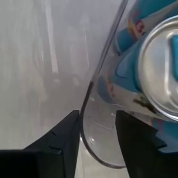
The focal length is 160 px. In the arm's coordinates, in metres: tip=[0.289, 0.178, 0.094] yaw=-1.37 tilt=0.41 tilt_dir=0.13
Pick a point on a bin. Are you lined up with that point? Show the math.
Bin: pixel (94, 107)
Where the gripper would land: (90, 107)
Offset right in the picture ≈ 0.005 m
Offset up in the picture ≈ 0.000 m
Picture right, in the arm's axes = (cos(yaw), sin(yaw)) = (cos(-1.37), sin(-1.37)) = (0.199, -0.980)
Picture up, in the arm's axes = (-sin(yaw), cos(yaw)) = (0.980, 0.199)
Move = offset right * picture right + offset up * picture up = 0.005 * (0.199, -0.980) + 0.000 * (0.980, 0.199) = (0.001, -0.005) m
Goal = tip + move = (0.289, 0.178) + (0.001, -0.005) = (0.290, 0.173) m
Length of the move = sqrt(0.001^2 + (-0.005)^2) = 0.005 m
Lined up (within 0.02 m)? 0.005 < 0.02, so yes
